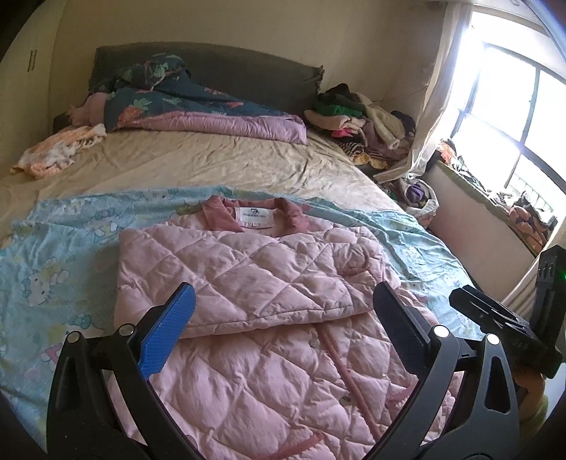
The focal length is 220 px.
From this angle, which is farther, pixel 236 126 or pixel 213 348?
pixel 236 126

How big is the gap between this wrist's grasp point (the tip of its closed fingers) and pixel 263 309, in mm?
142

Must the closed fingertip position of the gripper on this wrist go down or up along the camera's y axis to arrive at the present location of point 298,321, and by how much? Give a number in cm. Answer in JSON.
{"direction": "down", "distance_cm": 9.3}

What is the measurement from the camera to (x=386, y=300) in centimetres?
9.5

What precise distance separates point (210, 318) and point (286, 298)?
102mm

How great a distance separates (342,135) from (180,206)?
4.838 feet

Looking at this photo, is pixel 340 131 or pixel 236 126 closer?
pixel 236 126

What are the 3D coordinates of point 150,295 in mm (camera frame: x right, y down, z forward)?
(-170, 90, 231)

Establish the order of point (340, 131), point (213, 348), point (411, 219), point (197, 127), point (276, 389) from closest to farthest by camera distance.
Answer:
point (276, 389), point (213, 348), point (411, 219), point (197, 127), point (340, 131)

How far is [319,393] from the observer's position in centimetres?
20.5

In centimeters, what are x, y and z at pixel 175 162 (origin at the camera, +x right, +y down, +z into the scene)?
(-37.2, -21.9, 67.2)

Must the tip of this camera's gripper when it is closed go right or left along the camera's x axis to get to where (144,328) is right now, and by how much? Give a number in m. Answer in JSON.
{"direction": "left", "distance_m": 0.054}

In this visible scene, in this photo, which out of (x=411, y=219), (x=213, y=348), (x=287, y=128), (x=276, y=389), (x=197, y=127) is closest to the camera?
(x=276, y=389)

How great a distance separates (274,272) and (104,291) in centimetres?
28.0

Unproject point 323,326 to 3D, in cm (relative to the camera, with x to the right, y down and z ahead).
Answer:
(6.1, 15.2, 29.9)

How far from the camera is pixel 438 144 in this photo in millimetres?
1583

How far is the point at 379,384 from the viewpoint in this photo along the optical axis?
0.221 meters

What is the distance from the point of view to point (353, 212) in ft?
2.137

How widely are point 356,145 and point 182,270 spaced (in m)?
1.618

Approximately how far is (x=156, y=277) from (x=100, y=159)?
67.9cm

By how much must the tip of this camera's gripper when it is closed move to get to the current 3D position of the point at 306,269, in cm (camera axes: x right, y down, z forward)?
(3.8, 3.4, 20.8)

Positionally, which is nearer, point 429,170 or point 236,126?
point 236,126

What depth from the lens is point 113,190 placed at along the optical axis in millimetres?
454

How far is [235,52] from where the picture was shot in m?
1.397

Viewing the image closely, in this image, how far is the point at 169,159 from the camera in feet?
2.235

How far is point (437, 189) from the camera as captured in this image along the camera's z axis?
161.1 cm

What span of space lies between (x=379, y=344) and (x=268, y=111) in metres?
1.292
